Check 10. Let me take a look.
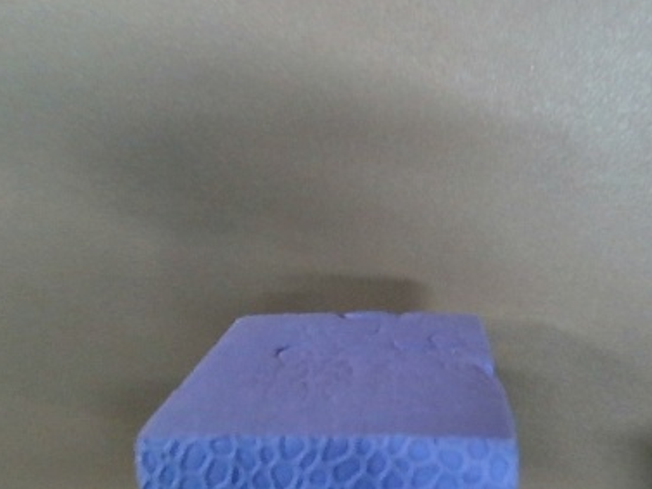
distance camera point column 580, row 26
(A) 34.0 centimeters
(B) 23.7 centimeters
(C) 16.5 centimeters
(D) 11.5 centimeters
C
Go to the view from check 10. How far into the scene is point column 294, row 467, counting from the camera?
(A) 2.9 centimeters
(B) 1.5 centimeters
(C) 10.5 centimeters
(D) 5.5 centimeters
C
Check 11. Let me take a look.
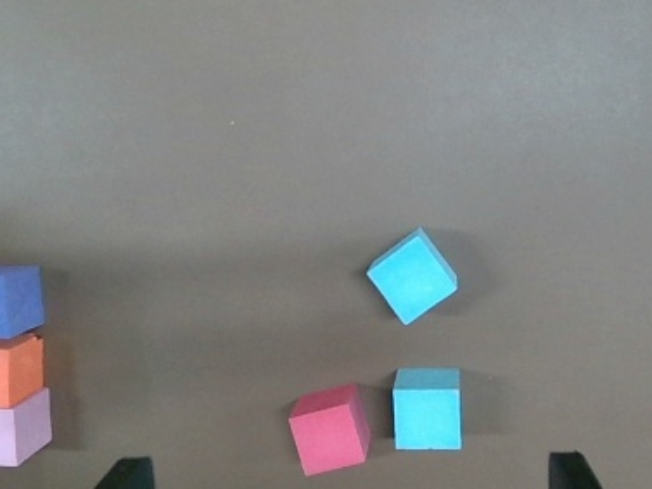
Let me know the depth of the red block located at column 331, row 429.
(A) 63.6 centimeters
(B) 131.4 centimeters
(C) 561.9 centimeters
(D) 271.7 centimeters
A
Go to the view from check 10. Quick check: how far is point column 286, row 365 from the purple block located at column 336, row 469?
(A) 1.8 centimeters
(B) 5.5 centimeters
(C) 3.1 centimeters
C
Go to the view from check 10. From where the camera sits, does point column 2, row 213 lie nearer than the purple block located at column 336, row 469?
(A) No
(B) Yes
A
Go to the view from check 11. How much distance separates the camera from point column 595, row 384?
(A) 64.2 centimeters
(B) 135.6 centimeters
A
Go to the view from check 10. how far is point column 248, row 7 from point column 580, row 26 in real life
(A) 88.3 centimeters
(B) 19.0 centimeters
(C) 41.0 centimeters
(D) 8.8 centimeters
D
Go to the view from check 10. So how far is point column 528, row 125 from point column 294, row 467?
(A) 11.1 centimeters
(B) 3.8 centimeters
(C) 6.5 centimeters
A
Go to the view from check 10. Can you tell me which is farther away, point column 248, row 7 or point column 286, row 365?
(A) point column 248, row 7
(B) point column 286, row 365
A
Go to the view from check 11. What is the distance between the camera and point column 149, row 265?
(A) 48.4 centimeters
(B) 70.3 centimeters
B
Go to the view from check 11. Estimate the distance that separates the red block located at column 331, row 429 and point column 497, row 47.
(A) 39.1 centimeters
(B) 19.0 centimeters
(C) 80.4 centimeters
A
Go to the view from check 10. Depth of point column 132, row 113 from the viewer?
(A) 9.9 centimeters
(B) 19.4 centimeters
B
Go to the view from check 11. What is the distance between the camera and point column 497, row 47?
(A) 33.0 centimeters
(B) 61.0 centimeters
B
